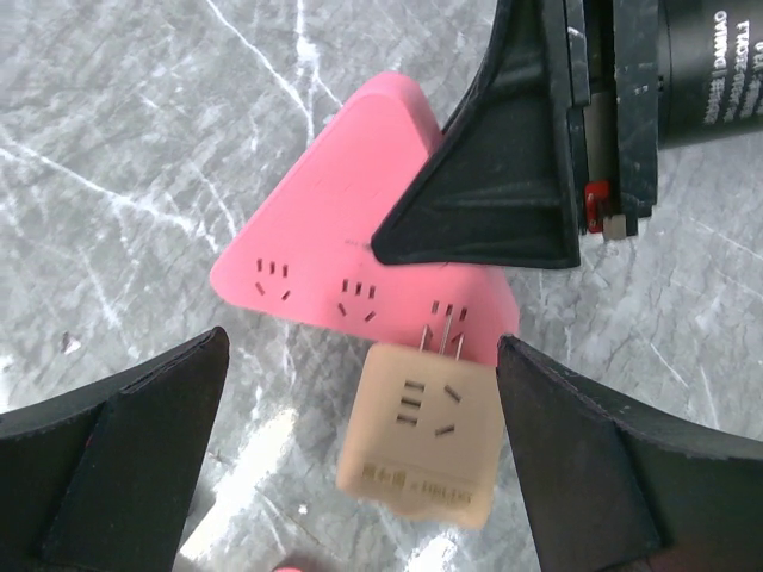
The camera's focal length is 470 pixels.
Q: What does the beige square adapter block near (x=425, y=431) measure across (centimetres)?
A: 5.6 cm
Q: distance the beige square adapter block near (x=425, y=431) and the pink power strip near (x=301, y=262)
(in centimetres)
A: 9.3 cm
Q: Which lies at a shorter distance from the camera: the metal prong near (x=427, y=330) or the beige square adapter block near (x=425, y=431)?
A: the beige square adapter block
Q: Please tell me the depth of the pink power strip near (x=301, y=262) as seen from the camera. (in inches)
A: 8.4 in
